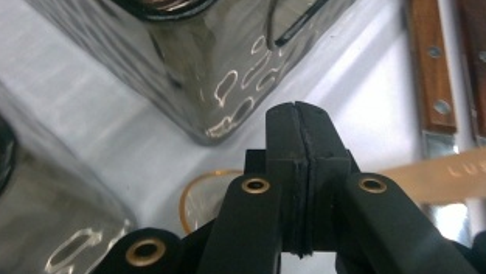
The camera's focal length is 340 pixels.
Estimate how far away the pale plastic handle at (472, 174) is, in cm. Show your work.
Physical span ≈ 1.5 cm
Opposite edges: (470, 151), (474, 196)
Apparent span = √((474 − 470)² + (196 − 151)²) = 45 px
Depth = focal length × physical span ÷ apparent span = 340 × 1.5 ÷ 45 = 11.3 cm
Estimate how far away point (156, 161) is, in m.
0.135
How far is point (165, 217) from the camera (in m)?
0.126
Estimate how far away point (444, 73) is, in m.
0.144
